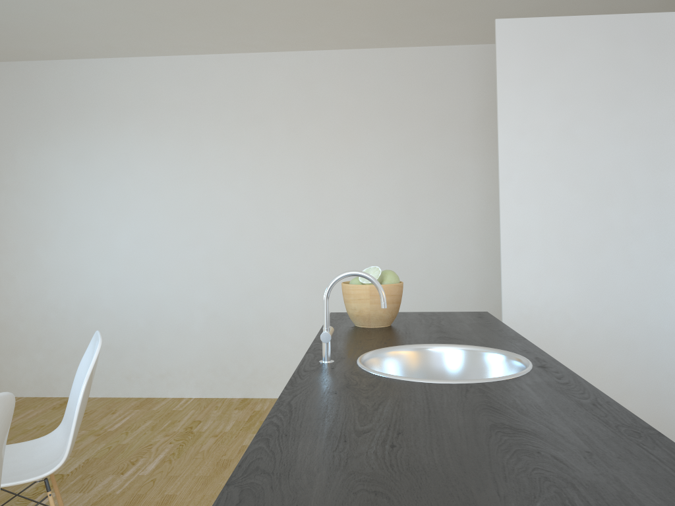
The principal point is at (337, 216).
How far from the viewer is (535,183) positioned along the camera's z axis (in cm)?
309

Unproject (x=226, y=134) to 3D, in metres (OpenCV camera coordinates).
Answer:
(-0.88, -0.65, 4.60)

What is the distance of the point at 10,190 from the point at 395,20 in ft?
10.9

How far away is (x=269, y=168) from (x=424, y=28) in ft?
5.13

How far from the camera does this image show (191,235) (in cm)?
459

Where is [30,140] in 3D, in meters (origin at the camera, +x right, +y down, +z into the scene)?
(-2.48, -0.62, 4.71)

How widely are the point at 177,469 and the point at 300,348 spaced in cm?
151

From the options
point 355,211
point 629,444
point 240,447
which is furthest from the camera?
point 355,211

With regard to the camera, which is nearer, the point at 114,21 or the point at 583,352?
the point at 583,352

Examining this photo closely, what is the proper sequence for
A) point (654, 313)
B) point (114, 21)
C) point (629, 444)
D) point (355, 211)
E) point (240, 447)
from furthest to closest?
point (355, 211)
point (114, 21)
point (240, 447)
point (654, 313)
point (629, 444)

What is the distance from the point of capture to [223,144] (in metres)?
4.60

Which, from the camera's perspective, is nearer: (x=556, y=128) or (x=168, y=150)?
(x=556, y=128)

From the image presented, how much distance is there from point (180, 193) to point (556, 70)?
2.90m

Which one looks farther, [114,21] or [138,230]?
[138,230]

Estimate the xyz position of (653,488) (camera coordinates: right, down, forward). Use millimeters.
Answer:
(366, 315, 675)

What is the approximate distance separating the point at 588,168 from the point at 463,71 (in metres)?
1.69

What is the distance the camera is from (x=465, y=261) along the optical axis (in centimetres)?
444

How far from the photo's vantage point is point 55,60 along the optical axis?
4717 millimetres

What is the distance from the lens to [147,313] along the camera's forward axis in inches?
181

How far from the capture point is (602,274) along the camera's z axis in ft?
10.0

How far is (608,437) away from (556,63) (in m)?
2.64

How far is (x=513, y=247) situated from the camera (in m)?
3.09

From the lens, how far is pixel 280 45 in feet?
14.6
